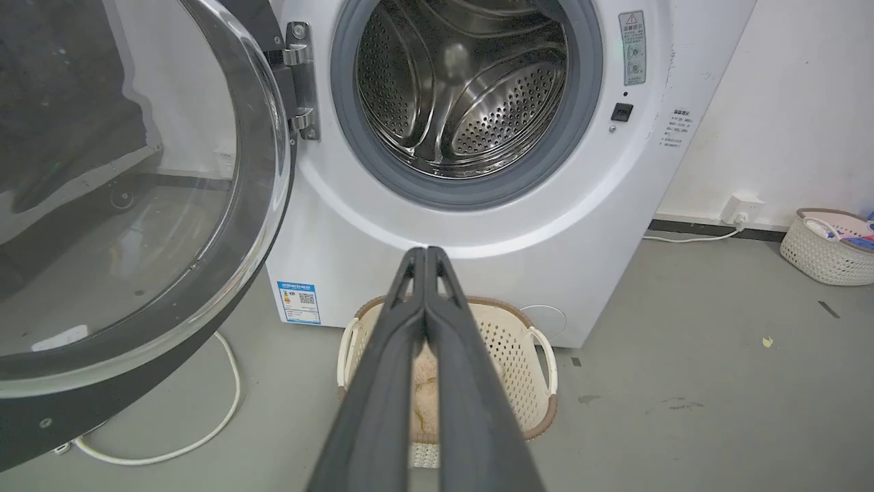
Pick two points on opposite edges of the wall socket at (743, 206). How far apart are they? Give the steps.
Actual size ≈ 11.5 cm
Edges: (733, 225), (751, 193)
Size in pixels = √((751 - 733)² + (225 - 193)²) = 37 px
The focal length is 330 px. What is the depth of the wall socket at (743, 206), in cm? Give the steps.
Depth = focal length × actual size / size in pixels = 330 × 11.5 / 37 = 102.6 cm
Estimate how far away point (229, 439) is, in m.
0.507
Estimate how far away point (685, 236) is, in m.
1.091
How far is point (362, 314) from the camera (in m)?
0.541
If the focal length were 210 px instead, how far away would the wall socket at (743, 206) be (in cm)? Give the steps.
Depth = focal length × actual size / size in pixels = 210 × 11.5 / 37 = 65.3 cm
